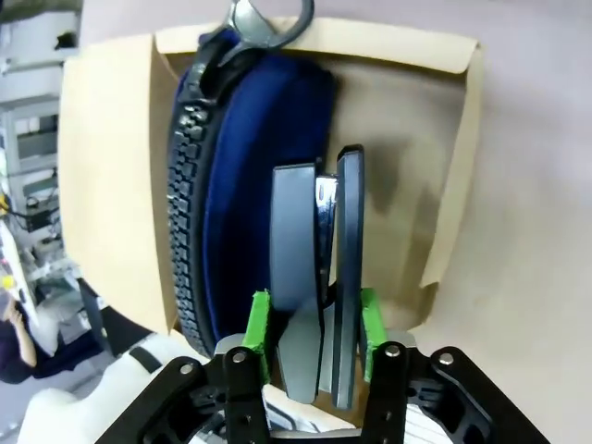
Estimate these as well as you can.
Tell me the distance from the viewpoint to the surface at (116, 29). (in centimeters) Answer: 31.3 centimeters
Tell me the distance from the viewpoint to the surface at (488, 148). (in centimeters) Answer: 17.9 centimeters
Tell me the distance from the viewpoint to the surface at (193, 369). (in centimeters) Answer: 10.6 centimeters
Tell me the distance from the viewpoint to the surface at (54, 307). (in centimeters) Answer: 181.7 centimeters
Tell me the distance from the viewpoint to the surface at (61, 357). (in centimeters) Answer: 197.0 centimeters
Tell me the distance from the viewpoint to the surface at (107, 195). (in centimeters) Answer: 25.2 centimeters
